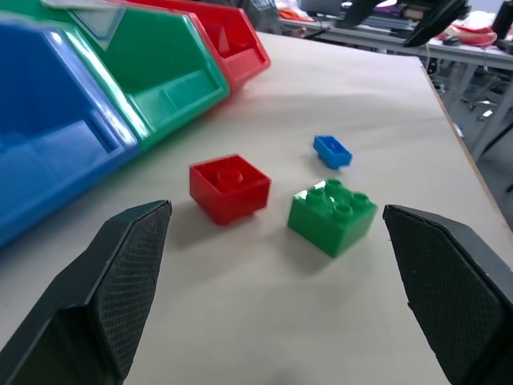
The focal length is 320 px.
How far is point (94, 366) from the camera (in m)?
0.060
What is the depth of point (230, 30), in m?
0.355
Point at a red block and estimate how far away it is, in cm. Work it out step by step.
Pixel: (229, 188)
Endpoints: (193, 199), (269, 178)
Size in the image = sqrt((269 - 193)**2 + (199 - 178)**2) = 79 px
Real size ~ 4.4 cm
Distance = focal length * real size / size in the image = 320 * 4.4 / 79 = 17.8 cm
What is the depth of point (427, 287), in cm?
7.9
